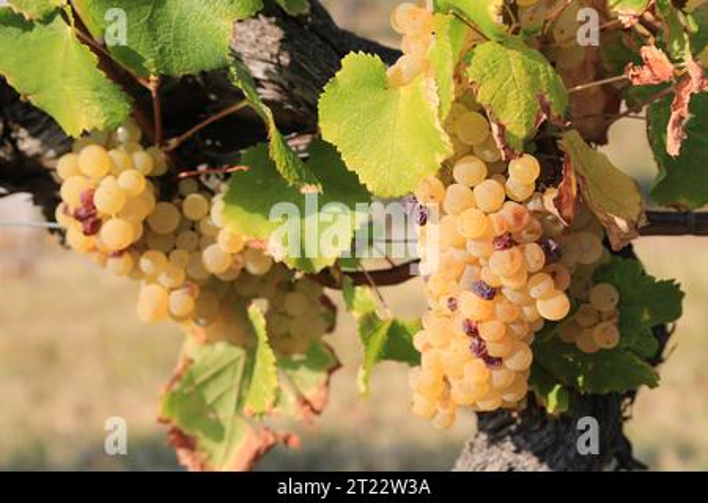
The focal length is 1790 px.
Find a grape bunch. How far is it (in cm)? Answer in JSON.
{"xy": [177, 245], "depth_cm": 102.6}
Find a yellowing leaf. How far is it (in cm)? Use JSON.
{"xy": [383, 126], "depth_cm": 84.8}
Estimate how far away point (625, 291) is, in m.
0.980
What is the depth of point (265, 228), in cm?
95.6
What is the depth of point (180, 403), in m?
1.105
